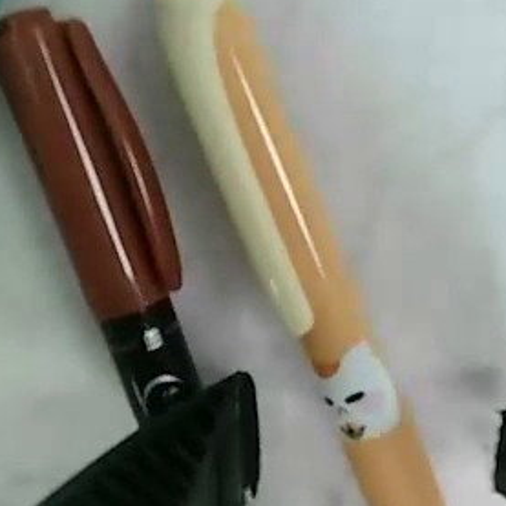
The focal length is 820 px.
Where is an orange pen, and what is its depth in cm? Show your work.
Position in the image: (218, 61)
Opposite edges: (282, 317), (355, 287)
Apparent size = √((355 − 282)² + (317 − 287)²) = 79 px
Actual size ≈ 1.2 cm
Depth = focal length × actual size ÷ apparent size = 820 × 1.2 ÷ 79 = 12.5 cm
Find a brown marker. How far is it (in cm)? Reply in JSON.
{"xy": [84, 141], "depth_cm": 11.3}
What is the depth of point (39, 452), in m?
0.14
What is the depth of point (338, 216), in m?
0.12
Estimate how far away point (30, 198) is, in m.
0.12
